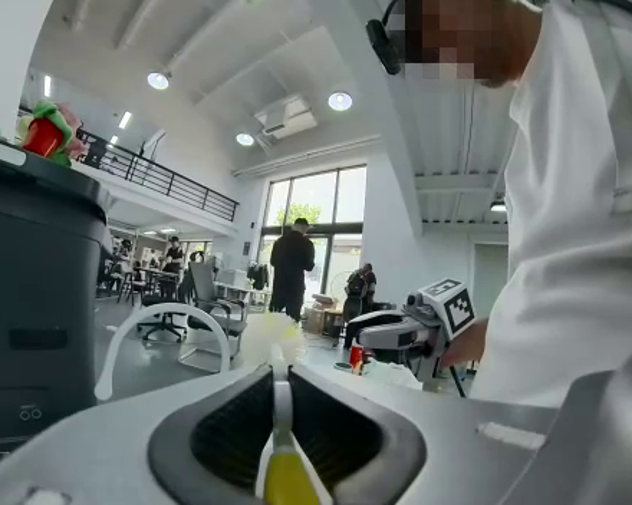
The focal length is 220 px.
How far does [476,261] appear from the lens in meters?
3.884

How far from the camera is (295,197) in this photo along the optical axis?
20.699 feet

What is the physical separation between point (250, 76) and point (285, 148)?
2.135 metres

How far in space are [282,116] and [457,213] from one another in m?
4.138

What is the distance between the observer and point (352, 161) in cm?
536.5

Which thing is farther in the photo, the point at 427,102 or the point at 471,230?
the point at 471,230

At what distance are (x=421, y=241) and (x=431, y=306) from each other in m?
4.532

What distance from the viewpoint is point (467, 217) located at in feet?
12.435

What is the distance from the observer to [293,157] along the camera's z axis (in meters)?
5.578

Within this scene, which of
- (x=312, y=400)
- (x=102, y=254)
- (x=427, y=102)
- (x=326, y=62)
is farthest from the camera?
(x=326, y=62)

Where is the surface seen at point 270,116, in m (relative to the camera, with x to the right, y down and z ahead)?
(-0.979, -3.270, 4.683)

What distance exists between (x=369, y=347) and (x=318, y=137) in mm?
5854

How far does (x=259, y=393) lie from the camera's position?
0.274 ft

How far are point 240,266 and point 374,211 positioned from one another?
394.6 centimetres

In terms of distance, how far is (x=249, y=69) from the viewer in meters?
3.650

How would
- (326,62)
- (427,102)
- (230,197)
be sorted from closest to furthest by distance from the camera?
(427,102) < (326,62) < (230,197)

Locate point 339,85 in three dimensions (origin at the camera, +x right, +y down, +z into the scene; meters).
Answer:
(0.616, -3.522, 4.043)

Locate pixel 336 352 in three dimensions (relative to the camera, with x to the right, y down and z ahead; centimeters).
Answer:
(35.4, 152.9, 319.5)

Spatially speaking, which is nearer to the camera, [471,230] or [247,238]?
[471,230]

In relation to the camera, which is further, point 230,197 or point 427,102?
point 230,197

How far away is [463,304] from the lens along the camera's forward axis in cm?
29.9

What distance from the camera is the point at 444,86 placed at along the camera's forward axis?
1.452 metres

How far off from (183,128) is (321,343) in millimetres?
6166
